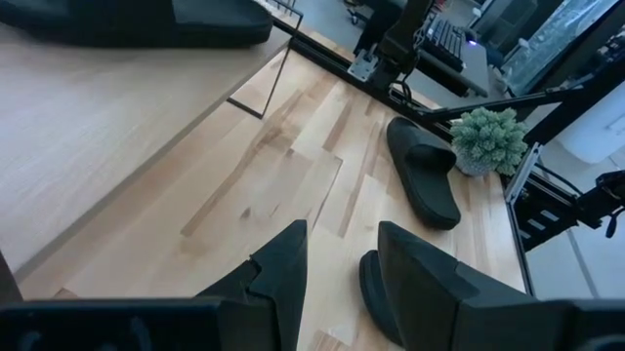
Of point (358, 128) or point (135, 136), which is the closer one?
point (135, 136)

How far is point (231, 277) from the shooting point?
65 millimetres

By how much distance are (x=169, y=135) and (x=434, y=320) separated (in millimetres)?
185

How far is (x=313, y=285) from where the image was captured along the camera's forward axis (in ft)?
1.088

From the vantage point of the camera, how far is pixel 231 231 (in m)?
0.331

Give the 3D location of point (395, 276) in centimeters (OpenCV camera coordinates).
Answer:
(2.2, 2.6, 8.7)

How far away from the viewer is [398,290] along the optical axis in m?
0.085

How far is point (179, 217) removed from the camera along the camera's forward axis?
12.51 inches

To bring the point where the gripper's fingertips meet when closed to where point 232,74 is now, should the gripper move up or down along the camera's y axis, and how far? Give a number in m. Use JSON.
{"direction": "up", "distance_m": 0.107}

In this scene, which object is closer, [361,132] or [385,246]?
[385,246]

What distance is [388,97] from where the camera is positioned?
24.24 inches

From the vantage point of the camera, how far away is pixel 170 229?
0.307 m

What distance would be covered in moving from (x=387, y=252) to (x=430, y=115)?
62.1 cm

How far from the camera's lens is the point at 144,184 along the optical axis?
0.324 m

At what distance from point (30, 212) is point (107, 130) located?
5.9 centimetres

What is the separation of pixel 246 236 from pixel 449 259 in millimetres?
283

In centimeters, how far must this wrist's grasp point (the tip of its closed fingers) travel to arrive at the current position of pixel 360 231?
29.7

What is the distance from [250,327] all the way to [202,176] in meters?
0.337

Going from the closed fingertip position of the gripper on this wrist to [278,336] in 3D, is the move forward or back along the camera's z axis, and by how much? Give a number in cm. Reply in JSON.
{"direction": "back", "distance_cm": 5.0}

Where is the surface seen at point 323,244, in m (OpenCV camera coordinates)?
(0.011, 0.074, 0.367)

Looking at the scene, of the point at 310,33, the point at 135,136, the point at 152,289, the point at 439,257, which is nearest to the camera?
the point at 439,257

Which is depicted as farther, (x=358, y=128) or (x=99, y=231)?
(x=358, y=128)

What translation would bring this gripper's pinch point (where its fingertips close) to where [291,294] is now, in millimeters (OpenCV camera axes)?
(-15, 7, -39)

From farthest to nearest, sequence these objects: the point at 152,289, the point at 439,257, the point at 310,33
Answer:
the point at 310,33
the point at 152,289
the point at 439,257

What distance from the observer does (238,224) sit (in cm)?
33.9

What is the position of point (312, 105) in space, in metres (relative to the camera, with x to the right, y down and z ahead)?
(-0.004, -0.122, 0.518)

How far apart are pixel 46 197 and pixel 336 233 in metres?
0.285
